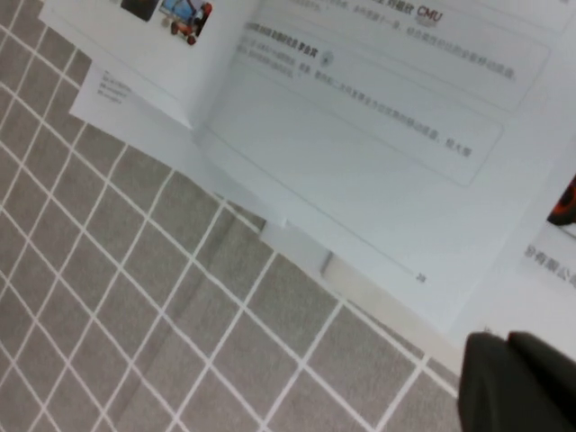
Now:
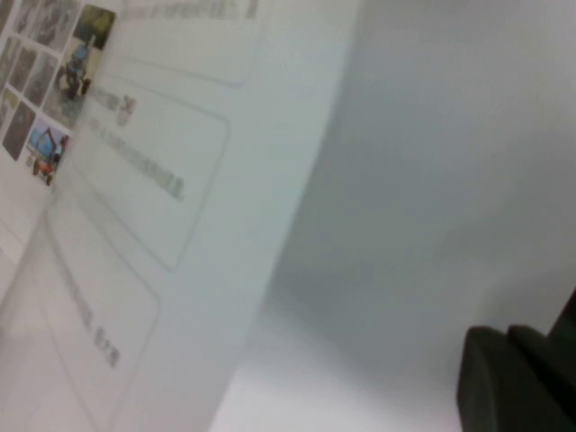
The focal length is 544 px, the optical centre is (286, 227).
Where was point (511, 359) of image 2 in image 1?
on the gripper
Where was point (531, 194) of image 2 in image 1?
out of view
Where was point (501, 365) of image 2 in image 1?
on the gripper
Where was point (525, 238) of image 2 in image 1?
out of view
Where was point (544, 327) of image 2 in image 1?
out of view
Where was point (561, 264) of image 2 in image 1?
out of view
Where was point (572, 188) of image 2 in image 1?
out of view
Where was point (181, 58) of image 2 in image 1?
out of view
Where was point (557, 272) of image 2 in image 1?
out of view
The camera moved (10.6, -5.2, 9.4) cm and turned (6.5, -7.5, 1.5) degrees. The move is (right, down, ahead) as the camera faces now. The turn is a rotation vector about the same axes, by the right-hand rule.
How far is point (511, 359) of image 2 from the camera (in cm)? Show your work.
Match in image 1: it moves with the camera, so can't triangulate
Depth: about 10.1 cm
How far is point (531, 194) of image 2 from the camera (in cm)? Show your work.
Match in image 1: out of view, so can't triangulate
Depth: about 12.8 cm
